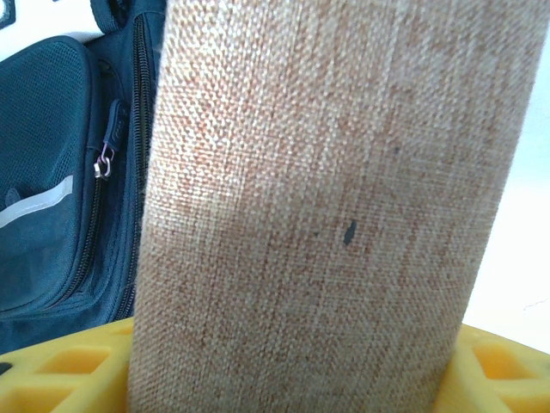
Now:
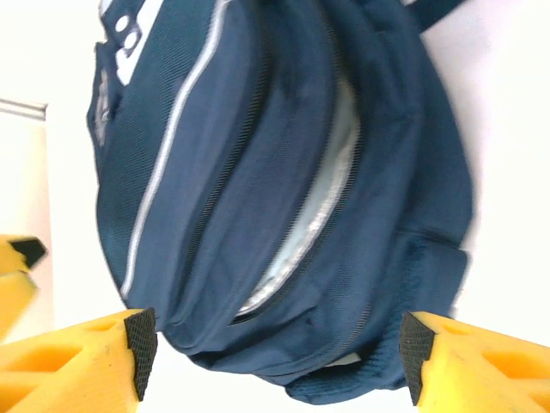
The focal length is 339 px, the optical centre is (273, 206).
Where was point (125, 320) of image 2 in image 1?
on the gripper
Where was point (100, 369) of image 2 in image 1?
on the gripper
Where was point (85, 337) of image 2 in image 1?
on the gripper
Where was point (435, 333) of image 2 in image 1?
on the gripper
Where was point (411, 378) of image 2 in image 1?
on the gripper
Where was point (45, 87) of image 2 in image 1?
out of view
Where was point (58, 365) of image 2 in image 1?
on the gripper
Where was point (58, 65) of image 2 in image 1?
out of view
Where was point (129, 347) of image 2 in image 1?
on the gripper
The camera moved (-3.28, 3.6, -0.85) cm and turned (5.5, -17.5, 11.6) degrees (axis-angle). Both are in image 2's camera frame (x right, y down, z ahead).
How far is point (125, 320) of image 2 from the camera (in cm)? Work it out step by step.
Match in image 1: it moves with the camera, so can't triangulate
Depth ≈ 8.1 cm
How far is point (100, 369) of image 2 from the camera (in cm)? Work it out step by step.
Match in image 1: it moves with the camera, so can't triangulate
Depth ≈ 6.7 cm
